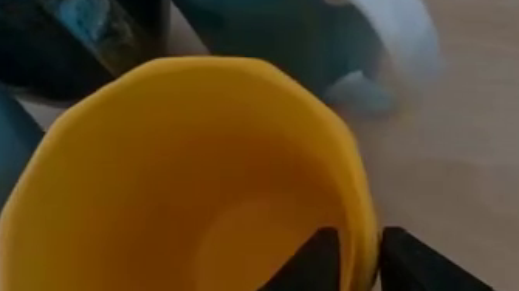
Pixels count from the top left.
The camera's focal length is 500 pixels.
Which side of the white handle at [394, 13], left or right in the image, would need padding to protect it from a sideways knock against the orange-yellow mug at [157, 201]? left
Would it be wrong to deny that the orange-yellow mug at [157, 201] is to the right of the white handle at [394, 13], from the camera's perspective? no
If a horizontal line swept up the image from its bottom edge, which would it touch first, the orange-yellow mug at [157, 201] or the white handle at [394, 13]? the orange-yellow mug
